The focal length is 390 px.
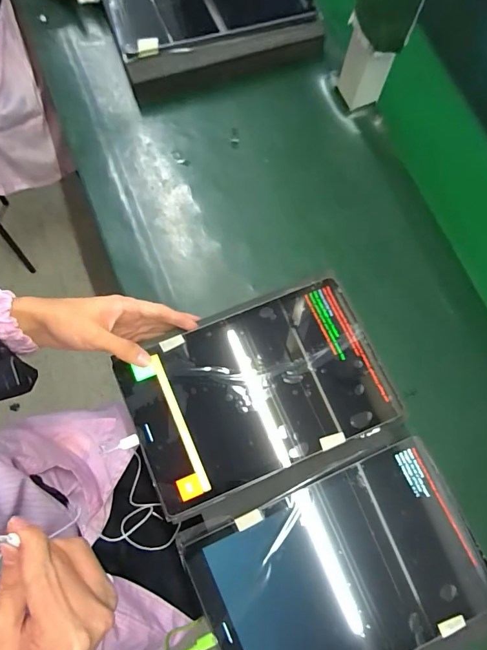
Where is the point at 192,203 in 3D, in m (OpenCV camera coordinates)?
(-0.063, -0.142, 0.518)

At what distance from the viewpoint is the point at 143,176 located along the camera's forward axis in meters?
0.54

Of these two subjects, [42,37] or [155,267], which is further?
[42,37]

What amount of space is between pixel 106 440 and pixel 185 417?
9.05 inches

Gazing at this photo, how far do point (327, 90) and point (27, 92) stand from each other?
557mm

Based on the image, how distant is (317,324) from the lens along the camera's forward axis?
418 mm

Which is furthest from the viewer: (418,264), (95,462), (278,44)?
(278,44)

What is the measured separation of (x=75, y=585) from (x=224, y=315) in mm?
279

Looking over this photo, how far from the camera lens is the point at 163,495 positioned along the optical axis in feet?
1.13

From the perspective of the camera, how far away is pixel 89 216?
1.45m

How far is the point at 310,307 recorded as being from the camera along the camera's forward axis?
1.390 feet

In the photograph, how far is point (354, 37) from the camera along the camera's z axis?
0.50 meters

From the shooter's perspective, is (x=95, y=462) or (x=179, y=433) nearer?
(x=179, y=433)

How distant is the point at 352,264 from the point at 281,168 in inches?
6.21

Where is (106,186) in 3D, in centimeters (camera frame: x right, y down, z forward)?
(-17.1, -16.5, 53.0)

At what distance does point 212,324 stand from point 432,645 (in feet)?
1.19

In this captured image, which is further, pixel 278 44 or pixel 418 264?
pixel 278 44

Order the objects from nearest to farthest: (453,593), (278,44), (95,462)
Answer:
1. (453,593)
2. (95,462)
3. (278,44)

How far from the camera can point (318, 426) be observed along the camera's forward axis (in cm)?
37.2

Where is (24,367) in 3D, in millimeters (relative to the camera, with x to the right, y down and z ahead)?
(-209, 44, 372)

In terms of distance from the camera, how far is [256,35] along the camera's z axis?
1.913 ft

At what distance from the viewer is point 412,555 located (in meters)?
0.33

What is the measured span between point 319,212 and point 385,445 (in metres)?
0.29
